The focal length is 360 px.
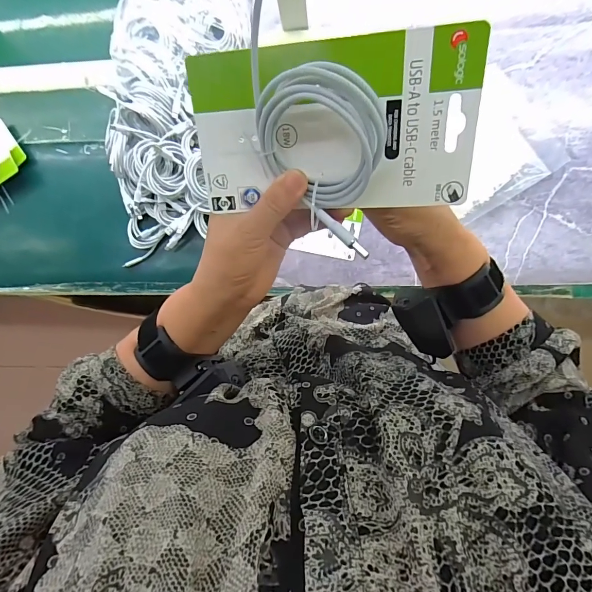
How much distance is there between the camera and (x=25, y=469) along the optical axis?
0.268 metres

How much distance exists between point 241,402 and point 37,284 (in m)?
0.715

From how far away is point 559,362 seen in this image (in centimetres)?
29.5

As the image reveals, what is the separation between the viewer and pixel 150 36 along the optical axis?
58.0cm

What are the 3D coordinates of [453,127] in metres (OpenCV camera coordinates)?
(0.097, -0.103, 0.223)

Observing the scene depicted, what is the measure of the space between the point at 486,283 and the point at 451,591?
21.8cm

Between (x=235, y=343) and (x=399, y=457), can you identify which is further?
(x=235, y=343)

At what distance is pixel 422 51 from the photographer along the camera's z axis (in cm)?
20.8

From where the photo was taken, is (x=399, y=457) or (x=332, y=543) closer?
(x=332, y=543)

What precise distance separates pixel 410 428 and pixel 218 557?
4.40 inches

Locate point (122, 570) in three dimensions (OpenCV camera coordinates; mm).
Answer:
(-72, 115, 152)

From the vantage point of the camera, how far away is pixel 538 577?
0.151m

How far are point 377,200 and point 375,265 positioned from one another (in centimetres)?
39.6

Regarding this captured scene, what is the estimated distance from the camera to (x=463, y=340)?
1.066 feet

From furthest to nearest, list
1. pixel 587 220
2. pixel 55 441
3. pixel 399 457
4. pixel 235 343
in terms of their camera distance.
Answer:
pixel 587 220 > pixel 235 343 > pixel 55 441 > pixel 399 457

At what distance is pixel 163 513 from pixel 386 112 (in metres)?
0.249

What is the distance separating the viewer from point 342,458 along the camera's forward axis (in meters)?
0.195

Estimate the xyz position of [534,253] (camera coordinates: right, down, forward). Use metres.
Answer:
(0.400, -0.071, 0.610)

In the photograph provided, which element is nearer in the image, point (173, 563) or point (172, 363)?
point (173, 563)

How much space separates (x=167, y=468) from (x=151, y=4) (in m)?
0.716

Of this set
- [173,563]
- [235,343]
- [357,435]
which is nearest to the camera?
[173,563]

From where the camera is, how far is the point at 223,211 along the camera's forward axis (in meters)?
0.269

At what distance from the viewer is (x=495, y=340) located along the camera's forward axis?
31.0 centimetres
